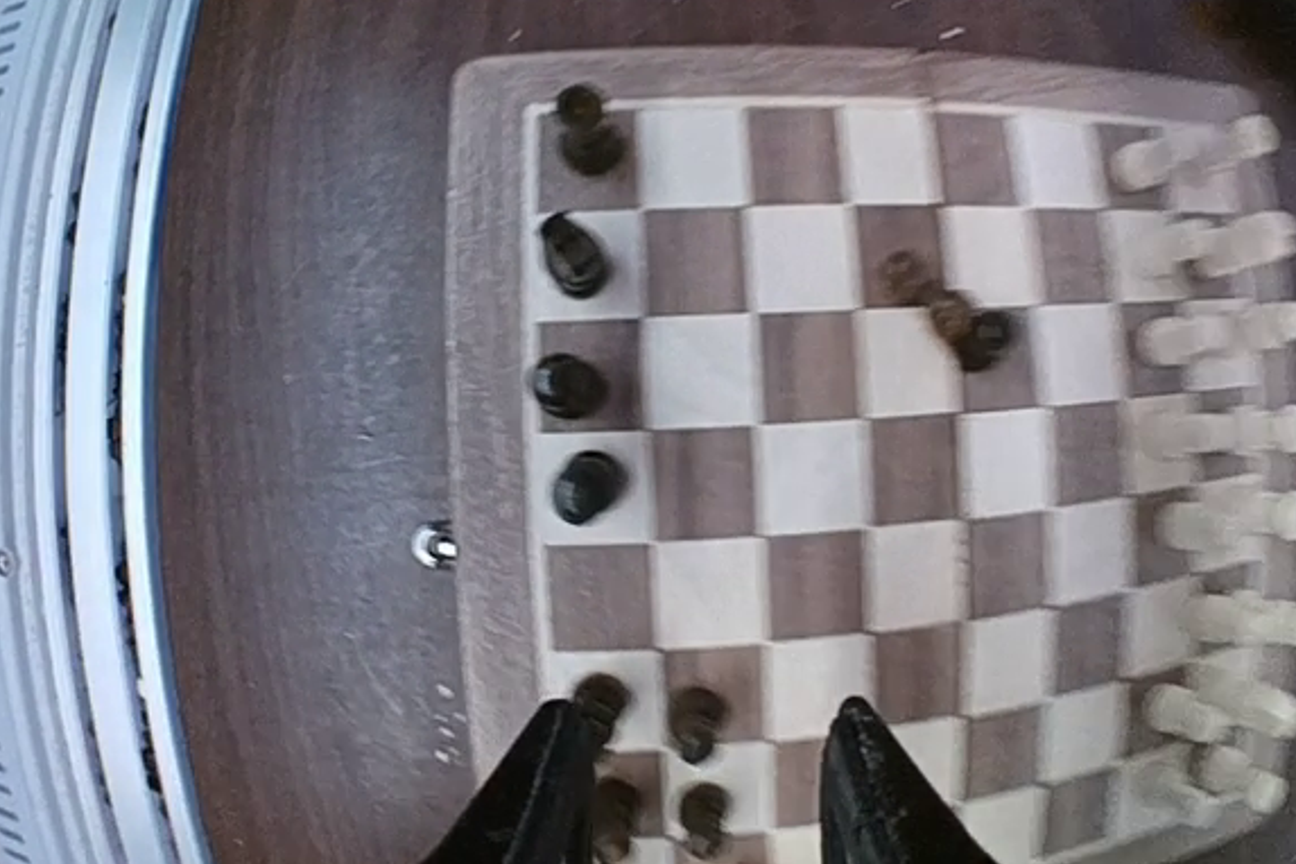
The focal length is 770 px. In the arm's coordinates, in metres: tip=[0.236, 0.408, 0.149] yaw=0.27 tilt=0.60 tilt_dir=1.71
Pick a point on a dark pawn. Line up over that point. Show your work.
Dark pawn: pixel (589, 485)
Spot straight below the gripper: (671, 595)
Error right in the image ≈ -0.022 m
Error up in the image ≈ 0.031 m
Image right, in the arm's axes = (cos(yaw), sin(yaw)) = (cos(0.27), sin(0.27)) = (0.964, 0.267)
Image up, in the arm's axes = (-sin(yaw), cos(yaw)) = (-0.267, 0.964)
Move = error right · image right + error up · image up = -0.022 · (0.964, 0.267) + 0.031 · (-0.267, 0.964) = (-0.029, 0.024) m
Goal = tip + move = (0.236, 0.408) + (-0.029, 0.024) = (0.207, 0.432) m
Length of the move = √((-0.029)² + 0.024²) = 0.038 m
Lined up to begin with (within 0.02 m)? 0.038 ≥ 0.02, so no
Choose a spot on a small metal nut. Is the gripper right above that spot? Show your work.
Small metal nut: pixel (435, 543)
Spot straight below the gripper: (671, 595)
Error right in the image ≈ -0.072 m
Error up in the image ≈ 0.011 m
Image right, in the arm's axes = (cos(yaw), sin(yaw)) = (cos(0.27), sin(0.27)) = (0.964, 0.267)
Image up, in the arm's axes = (-sin(yaw), cos(yaw)) = (-0.267, 0.964)
Move = error right · image right + error up · image up = -0.072 · (0.964, 0.267) + 0.011 · (-0.267, 0.964) = (-0.072, -0.009) m
Goal = tip + move = (0.236, 0.408) + (-0.072, -0.009) = (0.164, 0.399) m
Length of the move = √((-0.072)² + (-0.009)²) = 0.073 m
Lined up (within 0.02 m)? 0.073 ≥ 0.02, so no
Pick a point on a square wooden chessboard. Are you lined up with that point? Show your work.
Square wooden chessboard: pixel (851, 514)
Spot straight below the gripper: (671, 595)
Error right in the image ≈ 0.049 m
Error up in the image ≈ 0.021 m
Image right, in the arm's axes = (cos(yaw), sin(yaw)) = (cos(0.27), sin(0.27)) = (0.964, 0.267)
Image up, in the arm's axes = (-sin(yaw), cos(yaw)) = (-0.267, 0.964)
Move = error right · image right + error up · image up = 0.049 · (0.964, 0.267) + 0.021 · (-0.267, 0.964) = (0.042, 0.033) m
Goal = tip + move = (0.236, 0.408) + (0.042, 0.033) = (0.278, 0.441) m
Length of the move = √(0.042² + 0.033²) = 0.053 m
Lined up (within 0.02 m)? 0.053 ≥ 0.02, so no
